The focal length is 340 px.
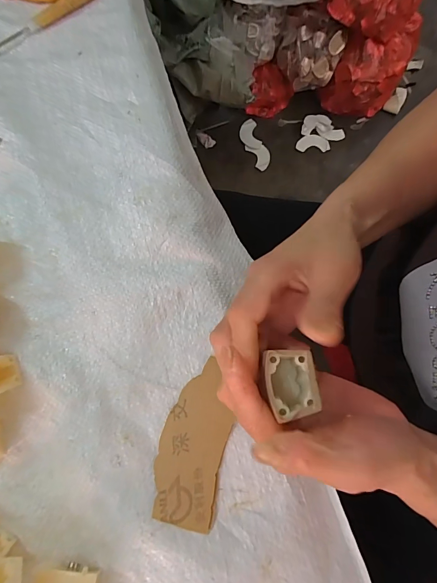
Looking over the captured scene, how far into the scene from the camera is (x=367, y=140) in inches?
42.86

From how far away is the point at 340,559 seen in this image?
0.225 metres

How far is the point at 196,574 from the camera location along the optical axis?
216 mm

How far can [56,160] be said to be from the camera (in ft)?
0.982

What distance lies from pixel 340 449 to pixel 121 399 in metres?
0.161

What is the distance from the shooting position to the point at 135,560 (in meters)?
0.223

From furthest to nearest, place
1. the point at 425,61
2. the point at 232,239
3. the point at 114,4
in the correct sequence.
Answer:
the point at 425,61, the point at 114,4, the point at 232,239

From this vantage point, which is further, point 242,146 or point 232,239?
point 242,146

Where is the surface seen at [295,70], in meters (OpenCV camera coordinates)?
(0.231, -0.659, 1.019)

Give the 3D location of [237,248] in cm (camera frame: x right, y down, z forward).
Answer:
(1.7, -3.9, 30.5)

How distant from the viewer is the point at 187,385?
25.1 cm

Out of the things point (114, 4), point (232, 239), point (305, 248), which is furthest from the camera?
point (114, 4)

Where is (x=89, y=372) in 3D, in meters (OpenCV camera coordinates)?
(-0.098, 0.062, 0.258)

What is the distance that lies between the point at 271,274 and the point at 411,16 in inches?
48.16

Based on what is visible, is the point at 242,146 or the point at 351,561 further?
the point at 242,146

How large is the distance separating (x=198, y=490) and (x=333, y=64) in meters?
1.154

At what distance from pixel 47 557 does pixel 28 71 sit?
0.407 metres

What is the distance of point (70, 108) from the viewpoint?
31.5cm

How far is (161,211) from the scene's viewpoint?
284 millimetres

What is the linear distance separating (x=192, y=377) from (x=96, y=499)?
0.104m

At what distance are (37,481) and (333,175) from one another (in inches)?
42.53

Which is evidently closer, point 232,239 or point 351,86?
point 232,239

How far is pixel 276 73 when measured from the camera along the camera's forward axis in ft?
3.542
